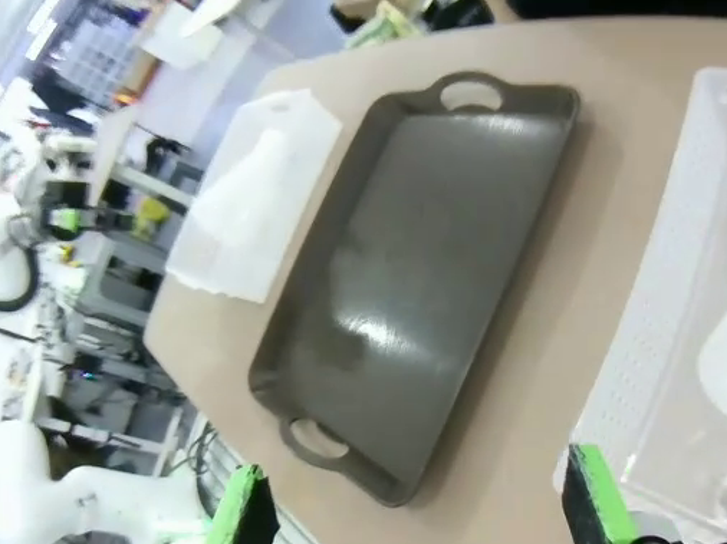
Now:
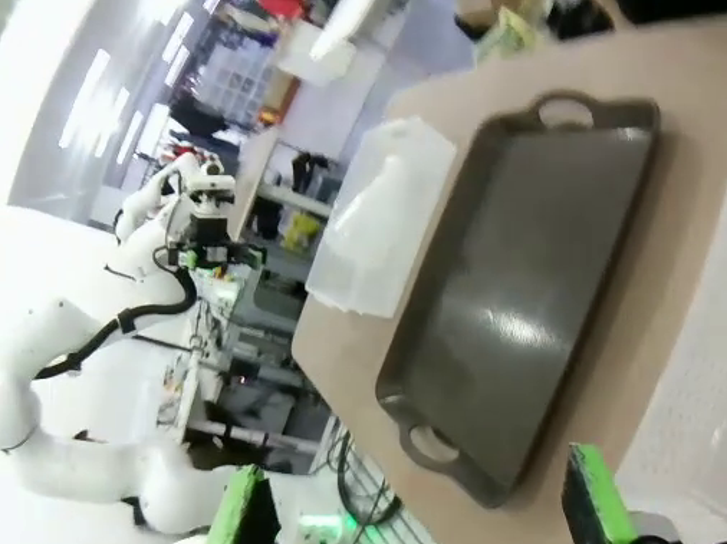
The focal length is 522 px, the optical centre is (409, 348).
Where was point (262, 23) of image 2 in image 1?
[133, 0]
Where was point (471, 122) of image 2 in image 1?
[365, 99]
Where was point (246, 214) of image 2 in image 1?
[98, 196]
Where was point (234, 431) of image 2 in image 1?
[78, 429]
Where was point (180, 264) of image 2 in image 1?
[32, 240]
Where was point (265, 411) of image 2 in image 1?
[107, 408]
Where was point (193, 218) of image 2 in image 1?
[50, 185]
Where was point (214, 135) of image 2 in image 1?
[71, 113]
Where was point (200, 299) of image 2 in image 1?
[46, 285]
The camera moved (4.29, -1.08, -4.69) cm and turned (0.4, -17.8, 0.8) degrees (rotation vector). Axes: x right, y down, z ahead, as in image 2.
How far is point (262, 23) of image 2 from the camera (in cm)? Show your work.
Same point in image 1: (133, 0)
Lens distortion: too large to triangulate
Depth by eye ≈ 508.3 cm
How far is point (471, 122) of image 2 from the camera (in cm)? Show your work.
Same point in image 1: (365, 99)
Lens distortion: too large to triangulate
Depth by eye ≈ 68.9 cm
